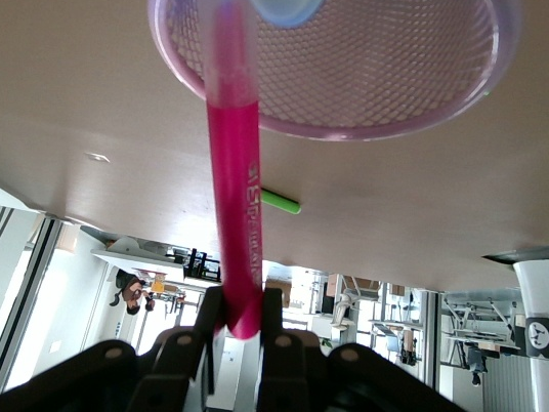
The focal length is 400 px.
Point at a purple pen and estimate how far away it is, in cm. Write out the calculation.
Position in the image: (236, 166)
Edge pixels: (211, 153), (258, 150)
Size in pixels = sqrt((258 - 211)**2 + (153 - 150)**2) = 47 px
True size ~ 1.3 cm
Distance = focal length * true size / size in pixels = 400 * 1.3 / 47 = 11.1 cm
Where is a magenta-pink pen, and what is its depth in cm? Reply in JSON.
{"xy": [236, 188], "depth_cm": 11.1}
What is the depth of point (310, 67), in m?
0.15
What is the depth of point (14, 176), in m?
0.70
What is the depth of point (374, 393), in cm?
9.6
